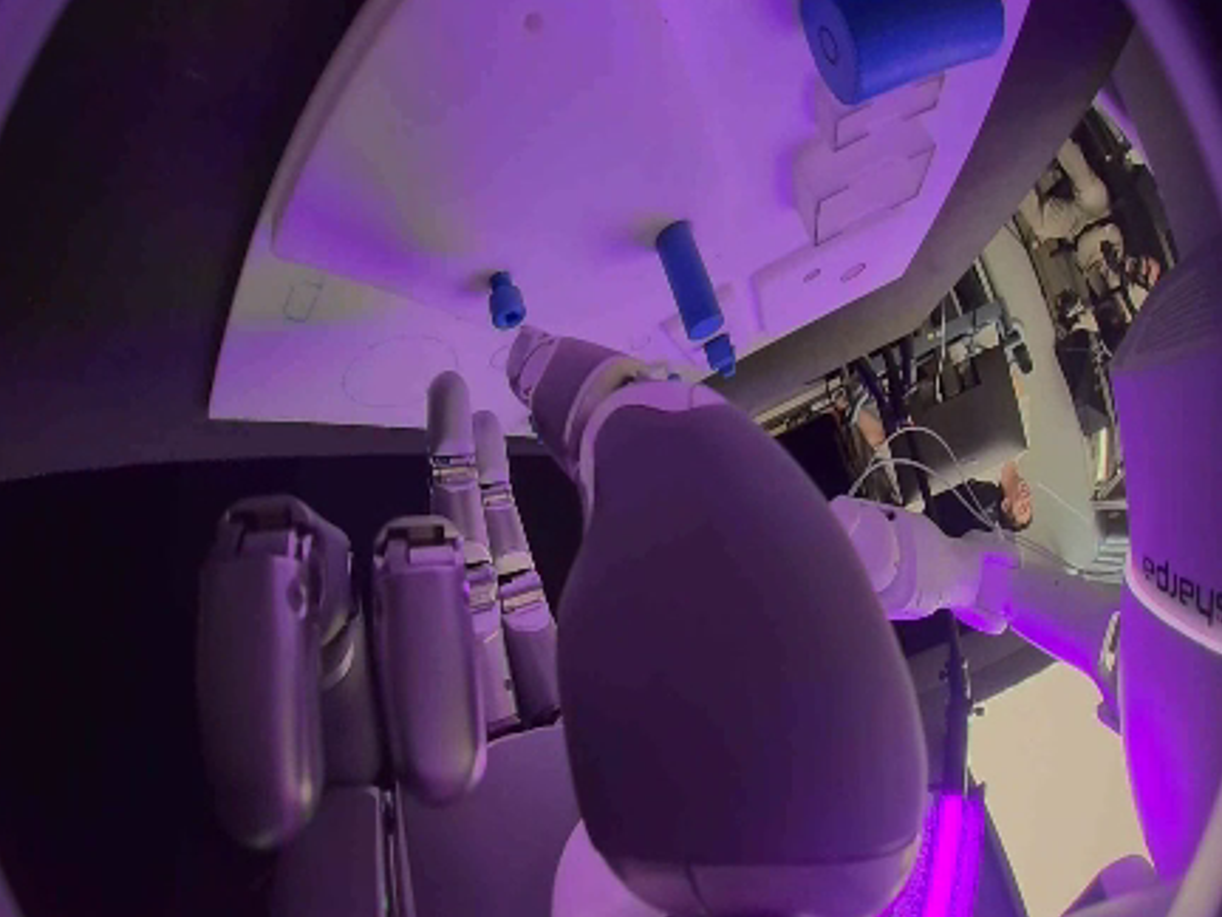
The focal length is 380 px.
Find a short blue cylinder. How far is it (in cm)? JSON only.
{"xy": [683, 261], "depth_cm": 13.8}
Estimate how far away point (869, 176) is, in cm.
12.0
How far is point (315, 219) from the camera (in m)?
0.087
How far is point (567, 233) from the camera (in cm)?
14.1
